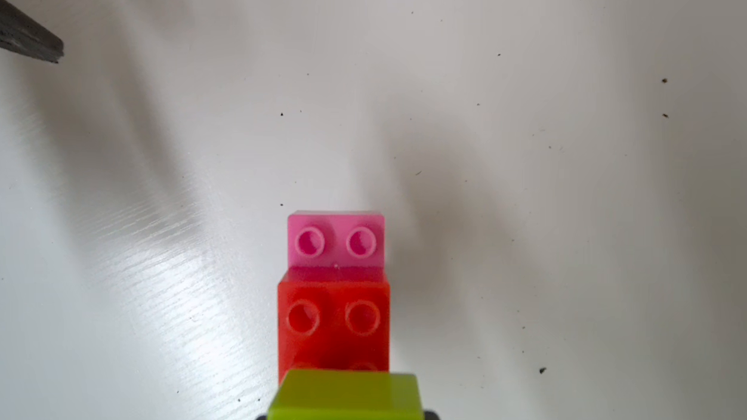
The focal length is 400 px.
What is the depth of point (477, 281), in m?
0.228
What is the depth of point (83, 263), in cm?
22.7
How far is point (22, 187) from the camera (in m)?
0.223
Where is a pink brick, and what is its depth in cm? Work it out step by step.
Location: (332, 240)
Edges: (287, 239), (384, 239)
Span in the image = 384 - 287 = 97 px
Actual span: about 2.7 cm
Distance from the camera = focal length * actual span / span in the image = 400 * 2.7 / 97 = 11.1 cm
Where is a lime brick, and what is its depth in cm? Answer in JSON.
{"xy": [343, 419], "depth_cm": 7.8}
